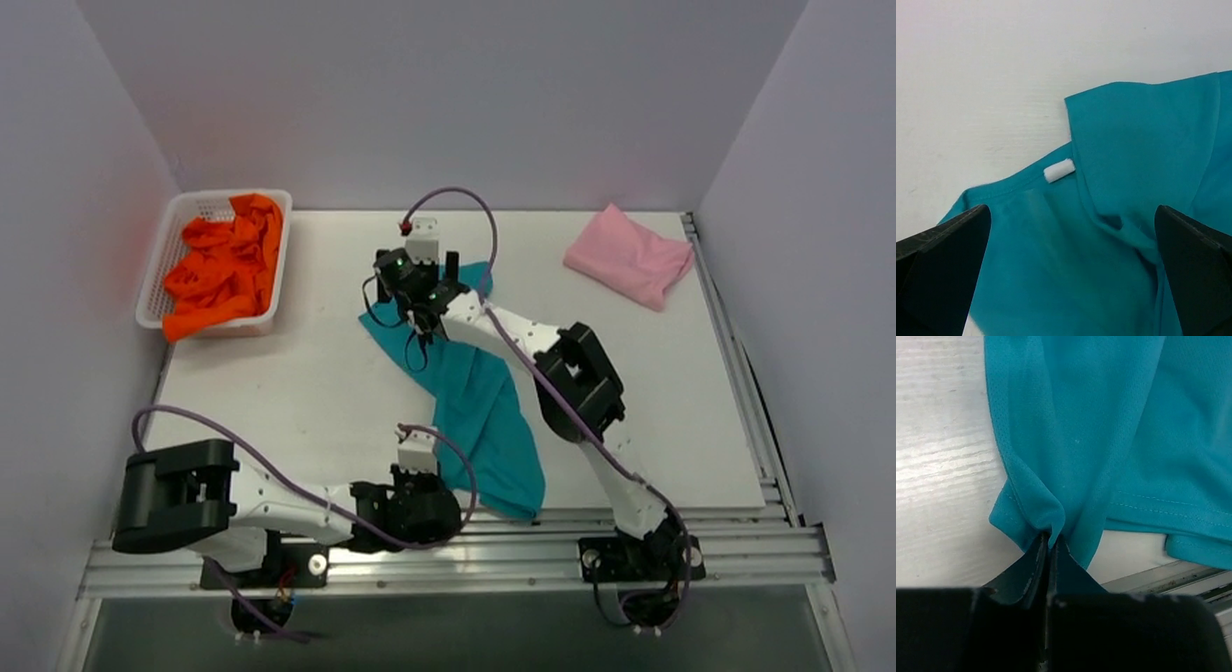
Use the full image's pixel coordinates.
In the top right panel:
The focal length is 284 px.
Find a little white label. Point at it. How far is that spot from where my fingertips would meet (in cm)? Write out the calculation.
Where the fingertips would meet: pixel (1066, 207), depth ≈ 14.9 cm
Little white label: pixel (1060, 171), depth ≈ 24.2 cm
Ahead = object depth − fingertip depth = 24.2 − 14.9 = 9.3 cm
Right of the fingertips ≈ -0.8 cm
Down from the fingertips ≈ -1.9 cm
Distance = √(ahead² + right² + down²) = √(9.3² + (-0.8)² + (-1.9)²) = 9.5 cm
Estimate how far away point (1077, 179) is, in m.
0.240
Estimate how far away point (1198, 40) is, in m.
0.267
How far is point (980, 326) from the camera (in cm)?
22.3
